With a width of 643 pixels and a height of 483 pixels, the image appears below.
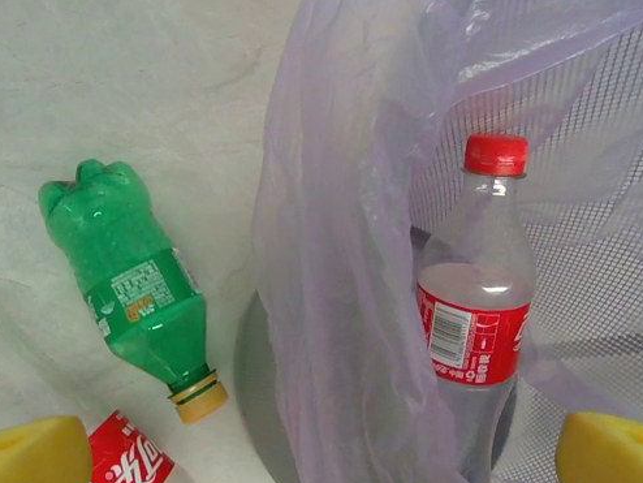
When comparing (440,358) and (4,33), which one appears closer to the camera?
(440,358)

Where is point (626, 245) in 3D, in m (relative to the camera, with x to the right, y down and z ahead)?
(0.168, 0.002, 0.279)

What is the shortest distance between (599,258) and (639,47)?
0.444ft

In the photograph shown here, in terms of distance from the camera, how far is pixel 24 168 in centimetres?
33.2

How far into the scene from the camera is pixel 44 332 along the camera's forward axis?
31.1 cm

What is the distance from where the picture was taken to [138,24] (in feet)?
1.260

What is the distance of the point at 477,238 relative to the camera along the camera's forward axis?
0.840 ft

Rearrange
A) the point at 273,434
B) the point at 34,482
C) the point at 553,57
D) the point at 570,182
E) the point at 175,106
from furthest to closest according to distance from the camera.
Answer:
the point at 175,106, the point at 273,434, the point at 570,182, the point at 553,57, the point at 34,482

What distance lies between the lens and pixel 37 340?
1.010 feet

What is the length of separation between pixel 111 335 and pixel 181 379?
1.84 inches

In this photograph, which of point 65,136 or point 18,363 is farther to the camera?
point 65,136

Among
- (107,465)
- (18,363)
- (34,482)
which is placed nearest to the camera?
(34,482)

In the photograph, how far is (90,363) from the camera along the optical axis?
315 mm

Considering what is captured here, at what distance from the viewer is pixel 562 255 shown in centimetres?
31.4

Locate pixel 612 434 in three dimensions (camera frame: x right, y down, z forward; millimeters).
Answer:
(45, 30, 78)

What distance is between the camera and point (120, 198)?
0.999ft

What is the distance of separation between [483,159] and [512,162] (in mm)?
13

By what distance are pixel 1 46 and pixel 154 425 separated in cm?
27.6

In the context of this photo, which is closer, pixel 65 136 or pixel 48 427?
pixel 48 427

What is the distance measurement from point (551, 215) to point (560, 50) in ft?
0.446

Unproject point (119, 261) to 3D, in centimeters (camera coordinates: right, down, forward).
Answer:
(-11.4, 1.1, 28.5)

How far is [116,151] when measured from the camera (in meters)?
0.354

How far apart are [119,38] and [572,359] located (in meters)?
0.390
